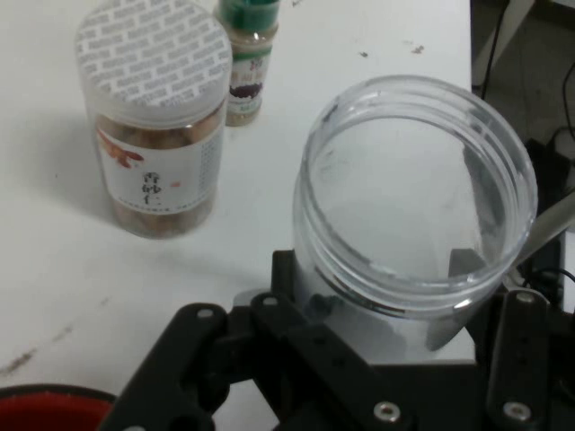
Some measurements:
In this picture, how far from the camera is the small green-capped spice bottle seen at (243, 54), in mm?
Close to 309 millimeters.
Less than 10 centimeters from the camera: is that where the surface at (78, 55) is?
No
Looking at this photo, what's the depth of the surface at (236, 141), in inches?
Maybe 14.1 inches.
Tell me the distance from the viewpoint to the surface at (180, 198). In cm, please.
It's roughly 27.9 centimeters from the lens.
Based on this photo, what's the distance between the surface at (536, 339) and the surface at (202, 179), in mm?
Roughly 189 millimeters in a straight line.
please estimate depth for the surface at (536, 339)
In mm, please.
Somewhere near 121 millimeters.
